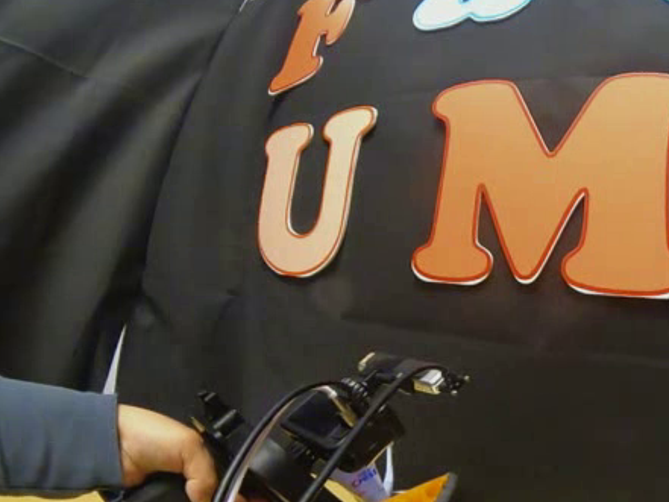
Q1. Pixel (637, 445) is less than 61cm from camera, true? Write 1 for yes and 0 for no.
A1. 1

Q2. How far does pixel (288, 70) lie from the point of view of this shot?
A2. Close to 97.8cm.

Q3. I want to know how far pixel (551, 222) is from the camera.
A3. That's 50.4cm.

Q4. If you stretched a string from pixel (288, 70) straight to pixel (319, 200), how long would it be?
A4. Best guess: 38.9cm.

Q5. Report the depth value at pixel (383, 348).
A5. Roughly 66.4cm from the viewpoint.

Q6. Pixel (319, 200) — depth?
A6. Roughly 79.4cm from the viewpoint.

